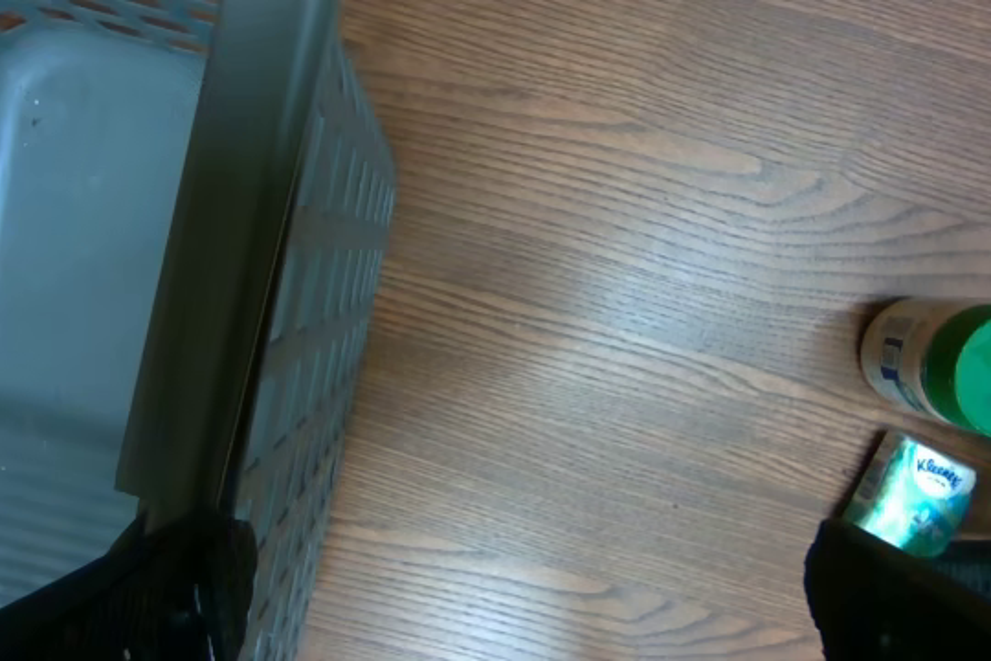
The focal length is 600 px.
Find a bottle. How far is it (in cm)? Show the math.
Location: (980, 366)
Edge pixels: (966, 427), (984, 304)
Size in pixels = sqrt((984 - 966)^2 + (427 - 304)^2) = 124 px
True size ≈ 6.2 cm
Depth = focal length * true size / size in pixels = 600 * 6.2 / 124 = 30.0 cm
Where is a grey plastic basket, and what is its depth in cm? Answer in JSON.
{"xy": [87, 393], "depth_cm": 36.3}
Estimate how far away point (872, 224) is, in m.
0.364
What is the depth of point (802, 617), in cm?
39.2
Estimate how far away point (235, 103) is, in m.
0.097
